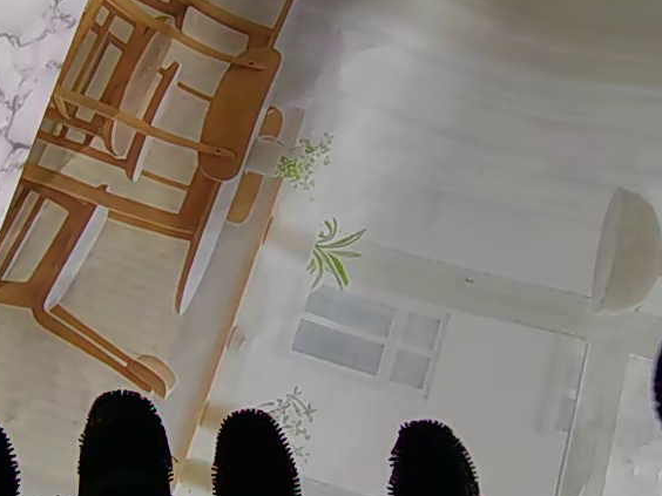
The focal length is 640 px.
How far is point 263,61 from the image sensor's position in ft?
2.503

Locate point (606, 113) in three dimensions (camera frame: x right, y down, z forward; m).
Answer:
(0.317, -0.154, 0.778)

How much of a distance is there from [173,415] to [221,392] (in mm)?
54

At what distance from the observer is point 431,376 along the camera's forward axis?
0.672 metres

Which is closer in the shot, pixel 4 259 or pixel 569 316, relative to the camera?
pixel 4 259

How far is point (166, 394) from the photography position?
630 mm

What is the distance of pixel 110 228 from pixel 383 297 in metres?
0.301

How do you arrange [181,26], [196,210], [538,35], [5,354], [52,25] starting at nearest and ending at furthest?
[52,25] → [5,354] → [196,210] → [181,26] → [538,35]

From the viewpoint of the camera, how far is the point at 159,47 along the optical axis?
0.740 metres

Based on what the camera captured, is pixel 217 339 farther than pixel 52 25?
Yes

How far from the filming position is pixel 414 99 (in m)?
0.780

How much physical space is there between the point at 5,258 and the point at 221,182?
0.238 meters

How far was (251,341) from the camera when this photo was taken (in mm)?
669

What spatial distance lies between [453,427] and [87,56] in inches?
21.87

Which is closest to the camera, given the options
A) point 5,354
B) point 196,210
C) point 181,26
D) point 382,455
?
point 5,354

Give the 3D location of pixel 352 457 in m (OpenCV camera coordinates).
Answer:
(0.021, 0.214, 0.640)

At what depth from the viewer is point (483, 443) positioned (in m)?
0.646

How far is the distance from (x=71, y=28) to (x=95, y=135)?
0.776 feet

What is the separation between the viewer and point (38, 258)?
629 millimetres

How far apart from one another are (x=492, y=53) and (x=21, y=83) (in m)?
0.581

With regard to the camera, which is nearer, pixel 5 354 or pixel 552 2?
pixel 5 354

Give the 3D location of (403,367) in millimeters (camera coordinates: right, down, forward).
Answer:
(75, 127, 676)

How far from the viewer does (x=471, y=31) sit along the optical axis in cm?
82.1
